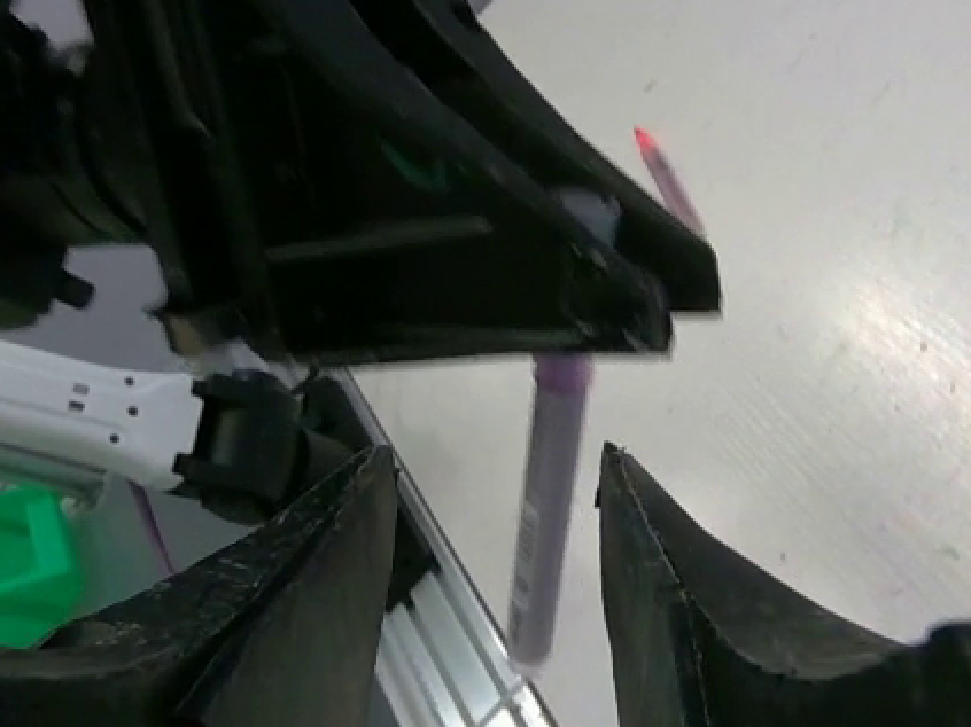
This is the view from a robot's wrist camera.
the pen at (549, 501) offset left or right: 0.010 meters to the right
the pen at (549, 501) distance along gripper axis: 0.019 meters
